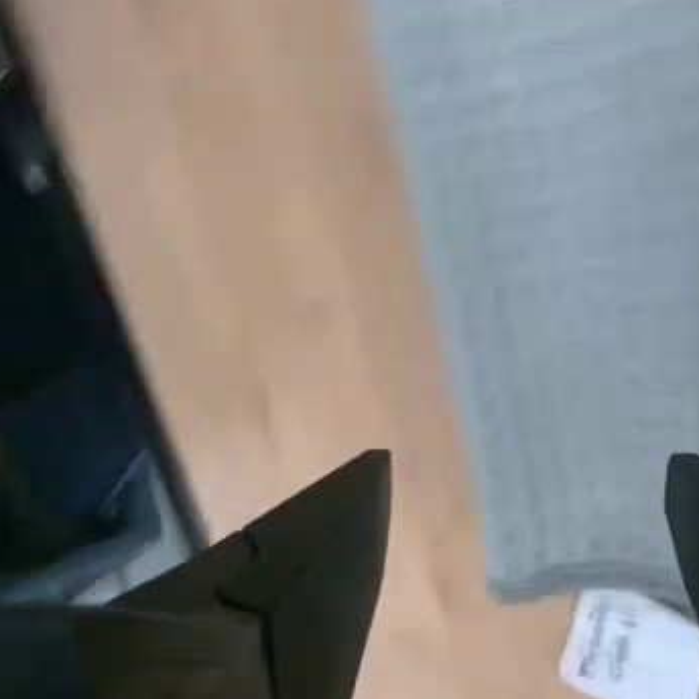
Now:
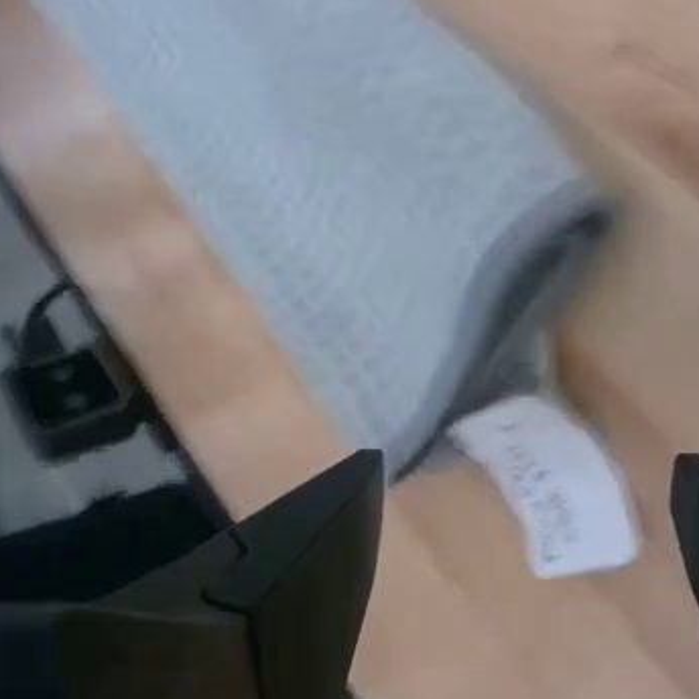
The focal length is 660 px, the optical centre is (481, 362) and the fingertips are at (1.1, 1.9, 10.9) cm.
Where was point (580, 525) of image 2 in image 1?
[632, 669]
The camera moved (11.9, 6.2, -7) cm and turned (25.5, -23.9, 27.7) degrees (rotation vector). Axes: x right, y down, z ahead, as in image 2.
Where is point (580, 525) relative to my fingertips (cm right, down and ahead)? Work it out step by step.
In image 1: (632, 669)
Lens distortion: small
Corrected for the turn = (632, 669) rotated by (-25.5, 23.9, -27.7) degrees = (1510, 1055)
Parallax in x = 1510 − 580 = 930 px
Pixels from centre = 1510 − 481 = 1029 px
Depth = (focal length × move right − pixels from centre × move ahead) ÷ parallax = (660 × 11.9 − 1029 × (-7)) ÷ 930 = (7854 − (-7203)) ÷ 930 = 15057 ÷ 930 = 16.2 cm
Right of the camera = (x − centre x) × depth ÷ focal length = (580 − 481) × 16.2 ÷ 660 = 2.4 cm
Down from the camera = (y − centre y) × depth ÷ focal length = (525 − 362) × 16.2 ÷ 660 = 4.0 cm
Offset = (right, down, depth) − fingertips = (2.4, 4.0, 16.2) − (1.1, 1.9, 10.9) = (1.3, 2.1, 5.3) cm
Is that point where the fingertips would close? no
